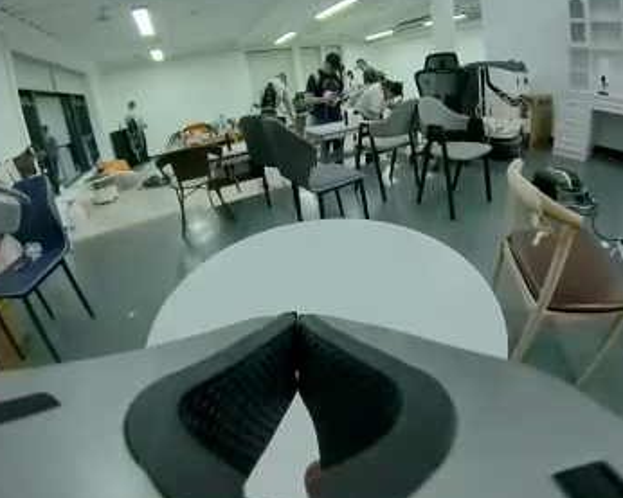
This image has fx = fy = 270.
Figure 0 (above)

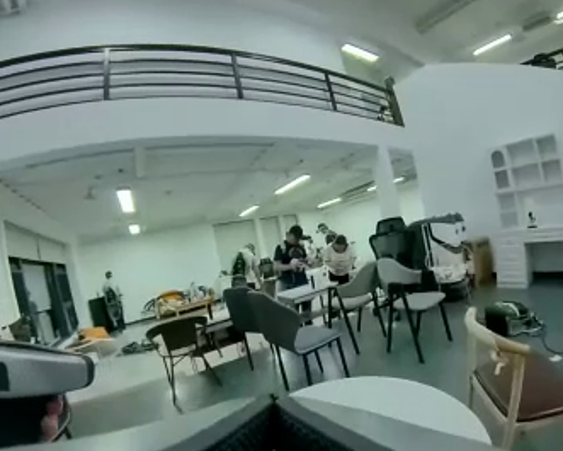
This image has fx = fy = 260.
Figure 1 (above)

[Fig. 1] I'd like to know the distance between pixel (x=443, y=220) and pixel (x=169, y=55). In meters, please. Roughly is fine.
Approximately 4.12 m.
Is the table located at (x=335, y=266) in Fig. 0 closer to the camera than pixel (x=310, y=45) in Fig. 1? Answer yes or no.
Yes.
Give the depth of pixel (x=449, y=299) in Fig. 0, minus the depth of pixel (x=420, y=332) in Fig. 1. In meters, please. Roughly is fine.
-1.89 m.
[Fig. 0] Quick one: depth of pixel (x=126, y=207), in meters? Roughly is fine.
Approximately 3.36 m.
